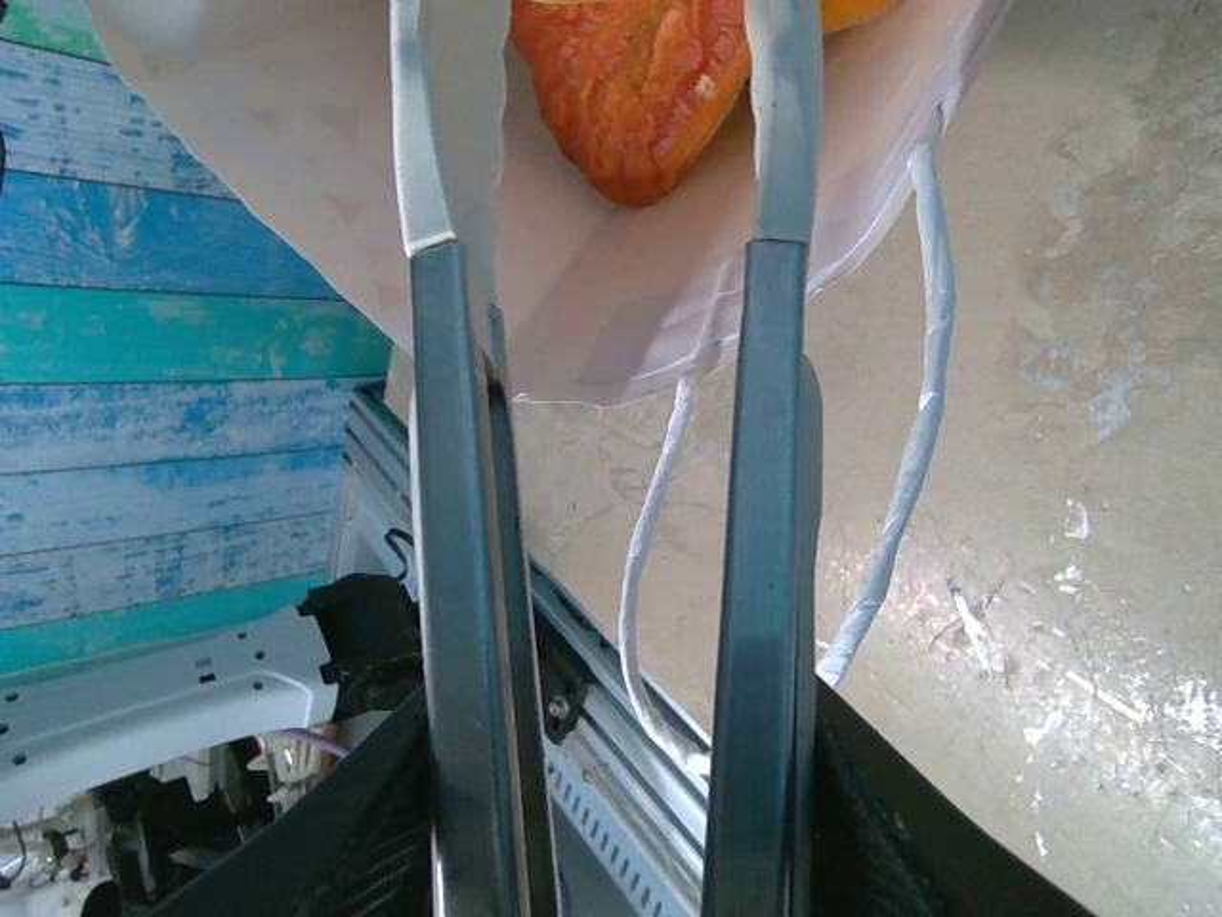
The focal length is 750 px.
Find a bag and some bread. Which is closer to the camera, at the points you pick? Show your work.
Bag: pixel (273, 86), depth ≈ 20.3 cm
Bread: pixel (638, 77), depth ≈ 23.2 cm
Comparison: 20.3 < 23.2
Answer: bag
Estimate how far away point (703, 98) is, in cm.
23.1
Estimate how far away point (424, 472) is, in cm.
8.3
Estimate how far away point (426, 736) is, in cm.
7.7
